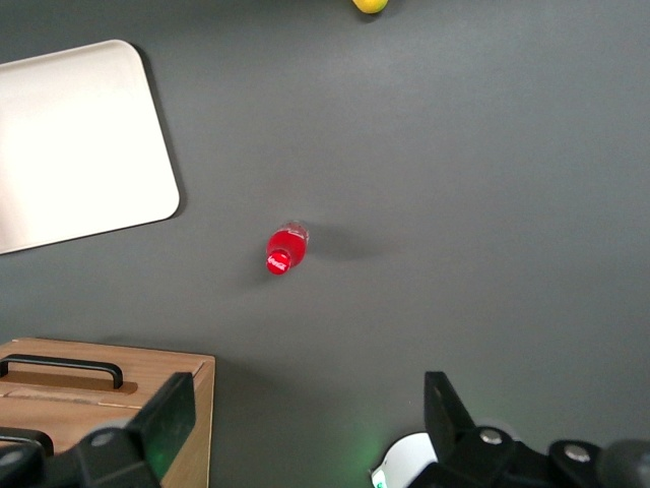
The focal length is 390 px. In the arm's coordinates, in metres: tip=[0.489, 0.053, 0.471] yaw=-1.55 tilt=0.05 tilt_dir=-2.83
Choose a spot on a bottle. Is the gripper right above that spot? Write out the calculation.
Bottle: at (287, 243)
Going straight down, the gripper lands at: (320, 225)
Error right in the image ≈ -0.041 m
Error up in the image ≈ -0.008 m
Image right, in the arm's axes = (cos(yaw), sin(yaw)) = (cos(-1.55), sin(-1.55)) = (0.021, -1.000)
Image up, in the arm's axes = (-sin(yaw), cos(yaw)) = (1.000, 0.021)
Move = error right × image right + error up × image up = -0.041 × (0.021, -1.000) + (-0.008) × (1.000, 0.021) = (-0.009, 0.041) m
New position = tip + move = (0.489, 0.053) + (-0.009, 0.041) = (0.480, 0.094) m
Length of the move = √((-0.009)² + 0.041²) = 0.042 m
Lined up (within 0.02 m)? 0.042 ≥ 0.02, so no
